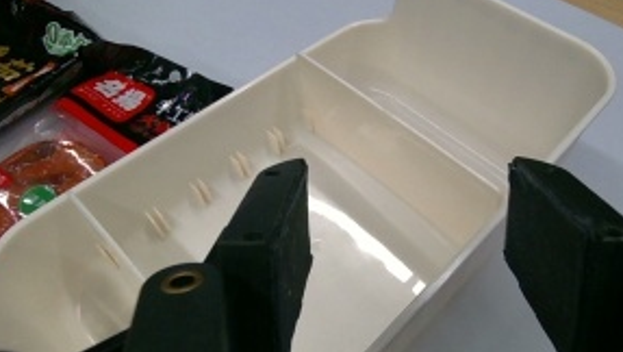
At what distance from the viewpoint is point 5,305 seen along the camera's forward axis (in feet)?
0.634

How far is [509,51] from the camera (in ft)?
0.711

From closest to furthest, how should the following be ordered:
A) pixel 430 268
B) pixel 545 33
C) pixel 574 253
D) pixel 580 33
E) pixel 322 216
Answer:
pixel 574 253, pixel 545 33, pixel 430 268, pixel 322 216, pixel 580 33

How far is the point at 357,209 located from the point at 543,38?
0.406ft

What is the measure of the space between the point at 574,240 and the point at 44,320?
21.5 cm

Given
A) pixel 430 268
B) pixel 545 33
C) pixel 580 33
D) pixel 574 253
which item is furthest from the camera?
pixel 580 33

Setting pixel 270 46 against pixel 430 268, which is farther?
pixel 270 46

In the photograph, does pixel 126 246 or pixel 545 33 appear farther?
pixel 126 246

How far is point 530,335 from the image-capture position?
20.7cm

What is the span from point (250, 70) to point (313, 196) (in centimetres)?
11.4

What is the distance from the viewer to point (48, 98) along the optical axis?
1.027 feet

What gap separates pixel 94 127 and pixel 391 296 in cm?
19.0

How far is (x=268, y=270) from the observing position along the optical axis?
0.239 feet

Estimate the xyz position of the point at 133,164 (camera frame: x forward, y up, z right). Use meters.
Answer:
(0.218, 0.005, -0.077)

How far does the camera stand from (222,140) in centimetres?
24.5

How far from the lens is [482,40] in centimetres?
22.5

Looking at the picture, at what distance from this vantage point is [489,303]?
218 millimetres

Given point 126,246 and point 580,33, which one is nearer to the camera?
point 126,246

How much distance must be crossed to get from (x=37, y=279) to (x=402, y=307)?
0.156 m

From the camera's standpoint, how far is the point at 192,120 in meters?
0.228

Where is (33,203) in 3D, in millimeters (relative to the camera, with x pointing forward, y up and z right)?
(246, -13, -133)

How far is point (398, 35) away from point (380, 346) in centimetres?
19.1

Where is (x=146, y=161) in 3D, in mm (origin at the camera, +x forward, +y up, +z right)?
(222, 7, -73)
